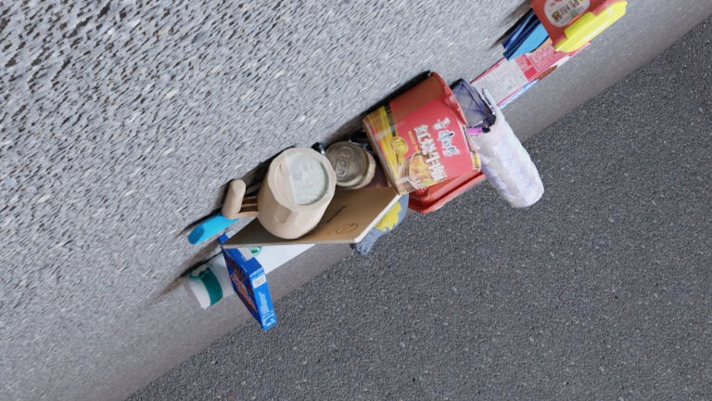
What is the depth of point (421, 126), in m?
1.007
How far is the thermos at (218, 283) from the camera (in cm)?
135.4
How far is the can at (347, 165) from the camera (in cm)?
114.0
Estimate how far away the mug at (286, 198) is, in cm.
99.1
